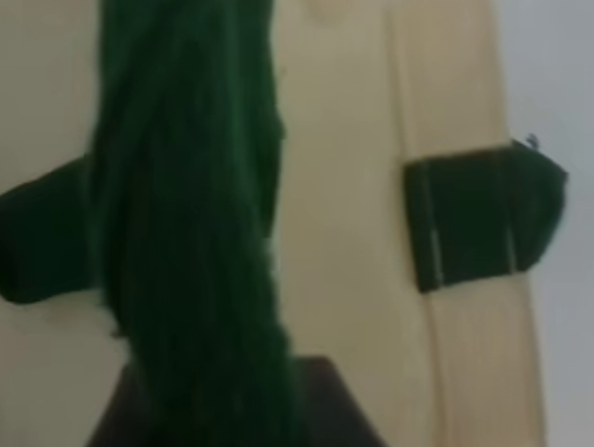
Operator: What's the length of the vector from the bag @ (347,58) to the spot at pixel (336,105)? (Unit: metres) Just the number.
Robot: 0.021
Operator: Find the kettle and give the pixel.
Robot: not in frame
